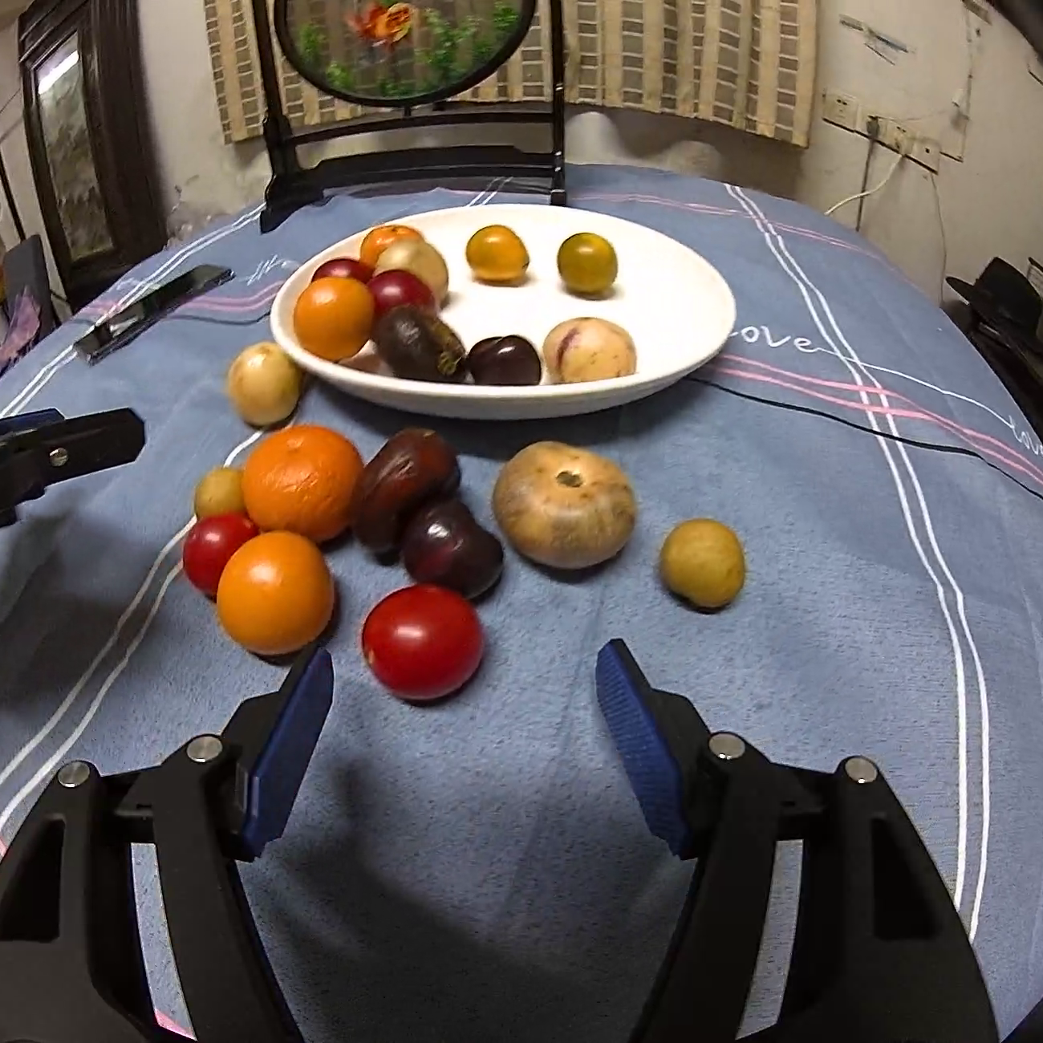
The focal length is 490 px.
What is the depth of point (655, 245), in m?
0.273
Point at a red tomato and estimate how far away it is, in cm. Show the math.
Location: (424, 635)
Edges: (375, 674), (472, 609)
Apparent size = √((472 − 375)² + (674 − 609)²) = 117 px
Real size ≈ 3.0 cm
Depth = focal length × real size / apparent size = 490 × 3.0 / 117 = 12.6 cm
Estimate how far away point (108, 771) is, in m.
0.114
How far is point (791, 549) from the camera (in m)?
0.151
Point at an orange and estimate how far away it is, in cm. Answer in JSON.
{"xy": [276, 595], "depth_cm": 12.8}
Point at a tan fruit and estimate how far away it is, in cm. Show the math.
Location: (562, 501)
Edges: (494, 488), (634, 525)
Apparent size = √((634 − 494)² + (525 − 488)²) = 145 px
Real size ≈ 4.4 cm
Depth = focal length × real size / apparent size = 490 × 4.4 / 145 = 14.9 cm
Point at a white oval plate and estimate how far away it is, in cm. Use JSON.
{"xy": [673, 302], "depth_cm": 24.8}
